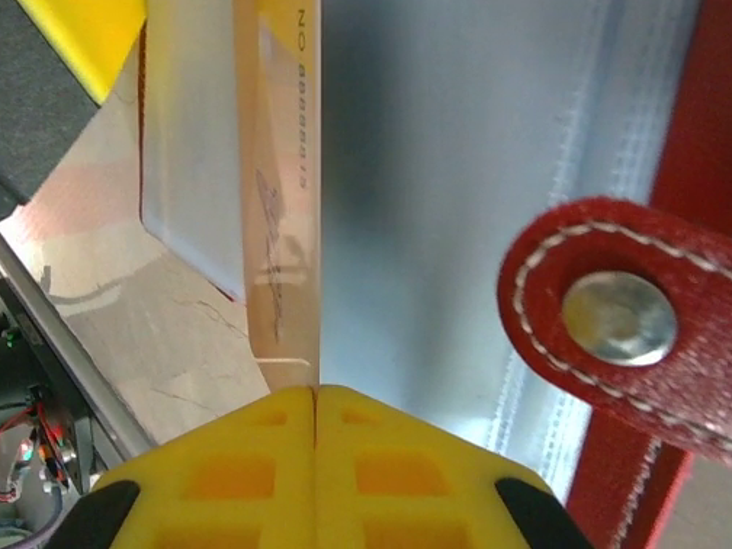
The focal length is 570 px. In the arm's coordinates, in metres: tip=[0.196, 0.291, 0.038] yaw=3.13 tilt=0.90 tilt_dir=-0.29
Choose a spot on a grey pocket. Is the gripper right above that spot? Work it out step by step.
Grey pocket: at (472, 71)
Going straight down, the gripper lands at: (427, 360)
Offset right in the image ≈ 0.008 m
Offset up in the image ≈ 0.055 m
Image right, in the arm's axes = (cos(yaw), sin(yaw)) = (cos(3.13), sin(3.13)) = (-1.000, 0.012)
Image up, in the arm's axes = (-sin(yaw), cos(yaw)) = (-0.012, -1.000)
Move = offset right × image right + offset up × image up = 0.008 × (-1.000, 0.012) + 0.055 × (-0.012, -1.000) = (-0.009, -0.055) m
New position = tip + move = (0.196, 0.291) + (-0.009, -0.055) = (0.187, 0.236) m
Length of the move = √((-0.009)² + (-0.055)²) = 0.056 m
Lined up (within 0.02 m)? 0.056 ≥ 0.02, so no
